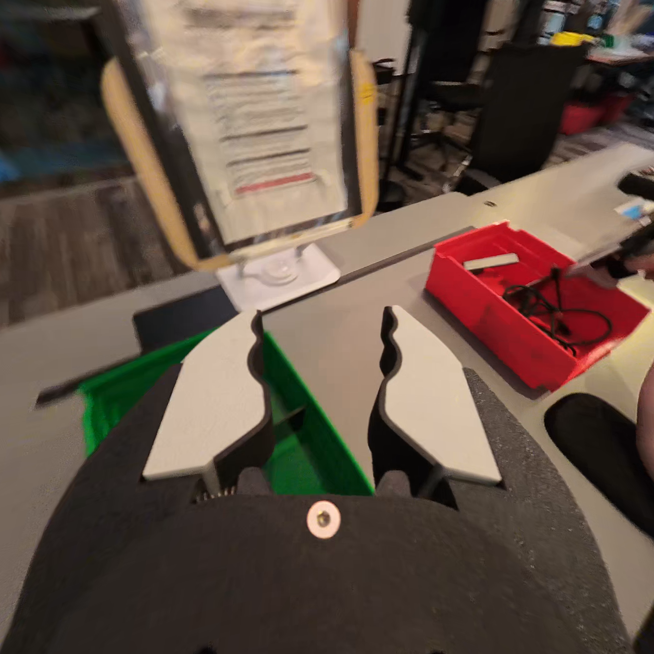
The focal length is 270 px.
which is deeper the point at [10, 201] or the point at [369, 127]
point at [10, 201]

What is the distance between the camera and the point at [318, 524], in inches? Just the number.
2.0

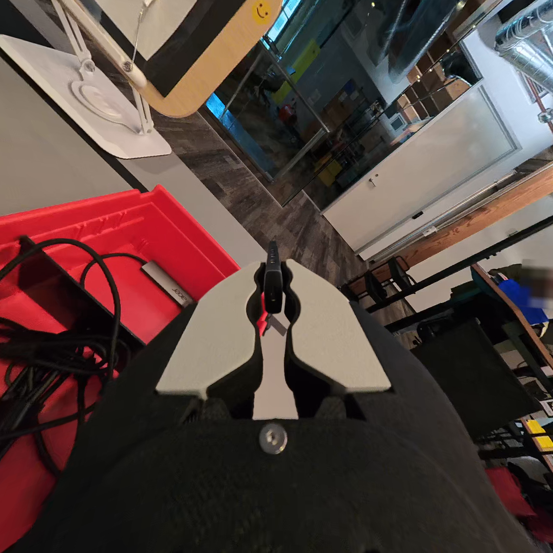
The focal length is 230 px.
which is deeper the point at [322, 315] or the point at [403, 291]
point at [403, 291]

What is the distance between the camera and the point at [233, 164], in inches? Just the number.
97.9

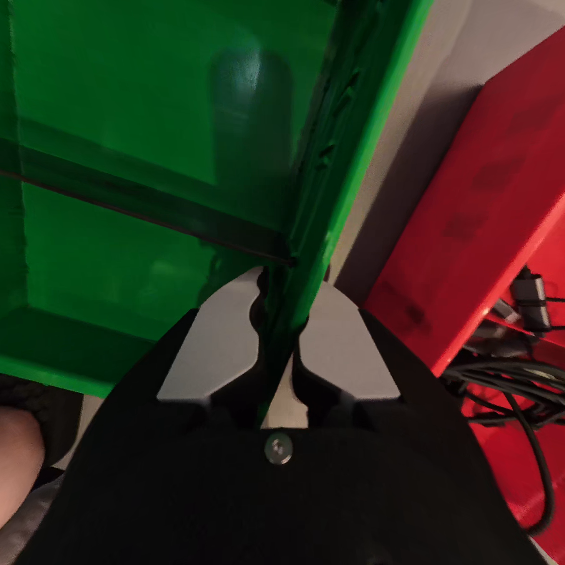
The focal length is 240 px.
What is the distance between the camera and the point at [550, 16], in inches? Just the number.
5.2

